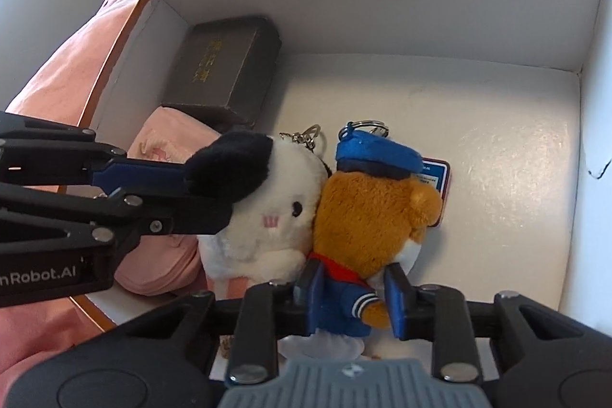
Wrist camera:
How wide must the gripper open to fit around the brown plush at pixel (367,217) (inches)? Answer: 1.7 in.
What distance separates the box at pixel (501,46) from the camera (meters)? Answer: 0.183 m.
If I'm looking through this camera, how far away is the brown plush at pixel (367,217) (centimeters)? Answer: 15.2 cm.
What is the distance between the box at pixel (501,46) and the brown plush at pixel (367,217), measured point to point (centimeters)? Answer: 12.5 cm.
